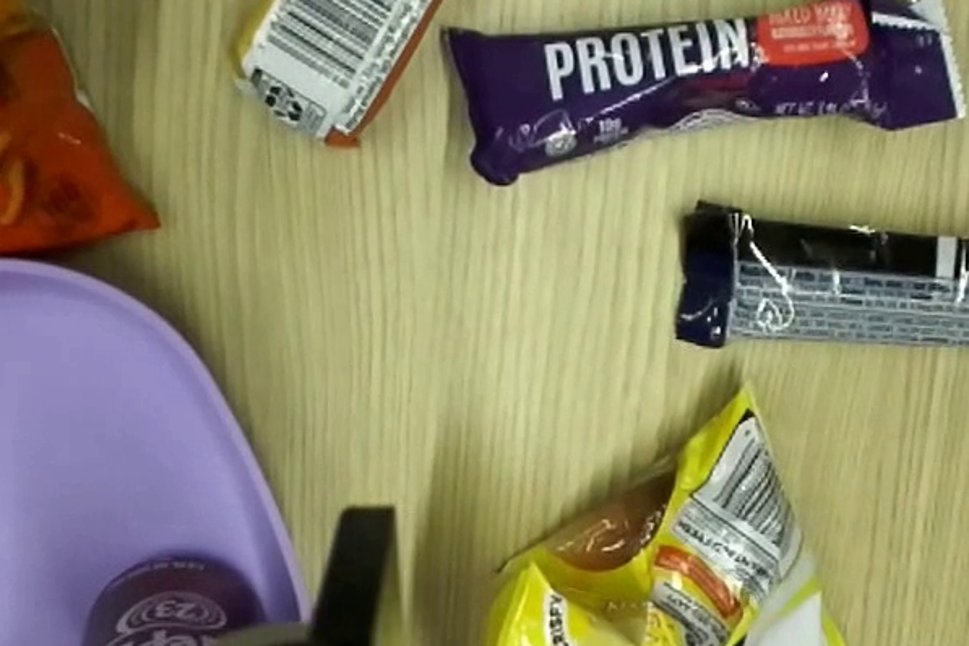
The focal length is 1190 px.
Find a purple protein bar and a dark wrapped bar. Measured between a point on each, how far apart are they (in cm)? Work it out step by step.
Purple protein bar: at (697, 78), depth: about 34.1 cm
Dark wrapped bar: at (925, 288), depth: about 37.6 cm
Offset across the image: about 9.6 cm
Depth offset = 37.6 - 34.1 = 3.5 cm
Straight-line distance = sqrt(offset across the image^2 + depth offset^2) = sqrt(9.6^2 + 3.5^2) = 10.2 cm
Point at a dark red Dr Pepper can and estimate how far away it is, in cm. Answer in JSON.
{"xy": [169, 622], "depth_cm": 34.2}
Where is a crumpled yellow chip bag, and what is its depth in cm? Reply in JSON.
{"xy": [664, 622], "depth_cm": 37.2}
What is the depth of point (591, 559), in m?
0.381
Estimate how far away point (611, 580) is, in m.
0.376
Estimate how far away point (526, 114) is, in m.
0.342
